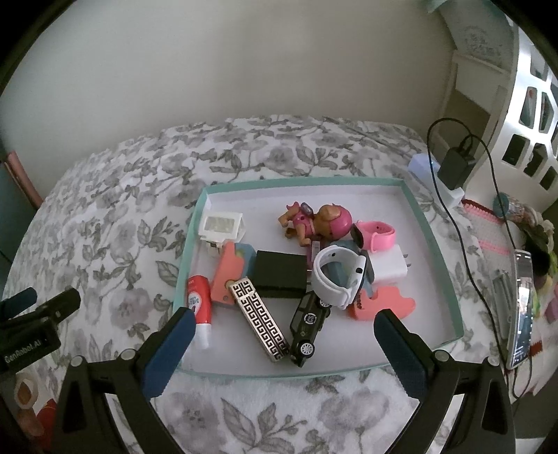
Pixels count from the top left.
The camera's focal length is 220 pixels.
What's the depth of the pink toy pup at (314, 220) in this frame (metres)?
0.23 metres

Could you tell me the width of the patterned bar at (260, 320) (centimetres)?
2 centimetres

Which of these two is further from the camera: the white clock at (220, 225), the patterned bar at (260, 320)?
The white clock

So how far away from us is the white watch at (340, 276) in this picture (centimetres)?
21 centimetres

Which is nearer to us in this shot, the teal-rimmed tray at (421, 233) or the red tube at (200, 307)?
The red tube

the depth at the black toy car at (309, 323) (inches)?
7 inches

